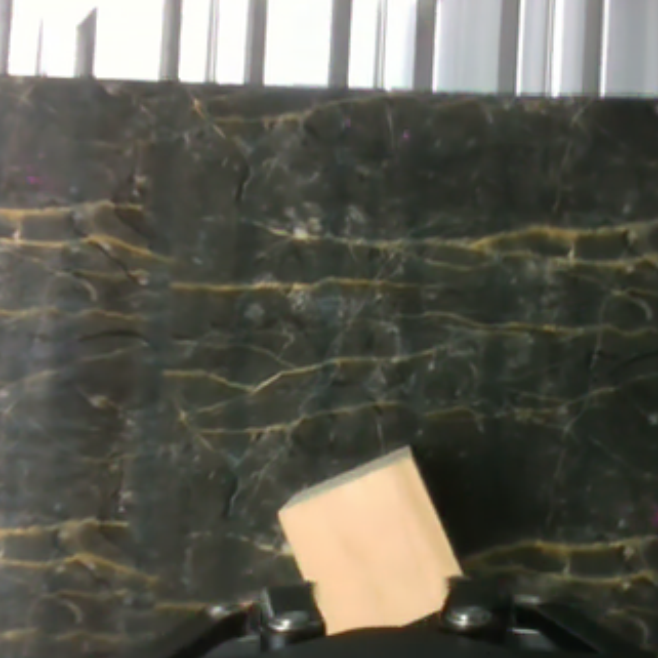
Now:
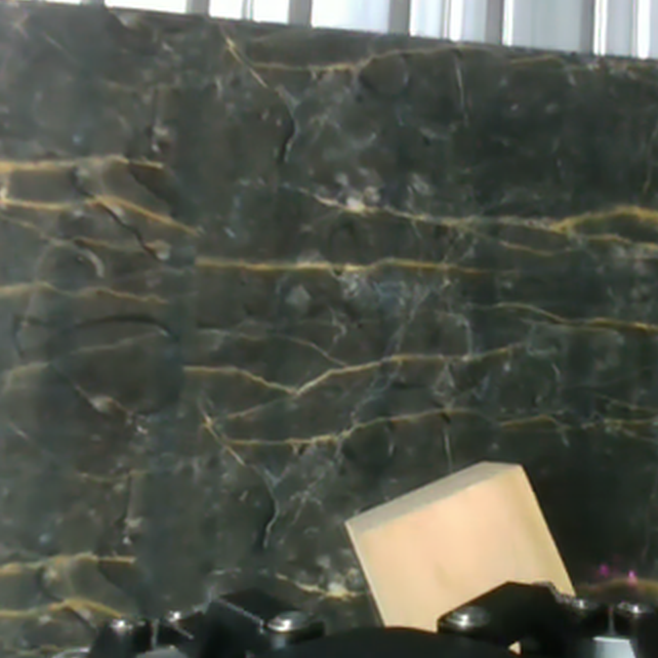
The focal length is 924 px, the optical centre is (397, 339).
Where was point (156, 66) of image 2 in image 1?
[136, 125]
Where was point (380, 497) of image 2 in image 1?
[323, 475]
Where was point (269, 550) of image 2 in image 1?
[234, 517]
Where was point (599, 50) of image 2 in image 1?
[516, 90]
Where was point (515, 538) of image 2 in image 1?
[405, 515]
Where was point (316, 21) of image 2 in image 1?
[268, 81]
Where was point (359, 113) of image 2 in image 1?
[304, 156]
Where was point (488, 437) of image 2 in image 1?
[415, 425]
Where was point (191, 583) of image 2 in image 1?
[172, 543]
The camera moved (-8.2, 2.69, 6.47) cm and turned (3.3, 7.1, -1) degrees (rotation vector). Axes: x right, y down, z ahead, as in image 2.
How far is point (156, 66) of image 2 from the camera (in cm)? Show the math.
In image 1: (136, 125)
Lens distortion: small
With the camera's turn undone = (136, 125) rotated by (-3.3, -7.1, 1) degrees = (15, 167)
Shift in x = 15 - 156 = -141 px
Pixels from centre = 15 - 397 = -382 px
Depth = (focal length * move right - pixels from centre * move ahead) / shift = (924 * (-8.2) - (-382) * 6.47) / (-141) = (-7576.8 - (-2471.54)) / (-141) = -5105.26 / (-141) = 36.2 cm
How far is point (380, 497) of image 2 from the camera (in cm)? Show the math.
In image 1: (323, 475)
Lens distortion: small
With the camera's turn undone = (323, 475) rotated by (-3.3, -7.1, 1) degrees = (202, 531)
Shift in x = 202 - 380 = -178 px
Pixels from centre = 202 - 397 = -195 px
Depth = (focal length * move right - pixels from centre * move ahead) / shift = (924 * (-8.2) - (-195) * 6.47) / (-178) = (-7576.8 - (-1261.65)) / (-178) = -6315.15 / (-178) = 35.5 cm
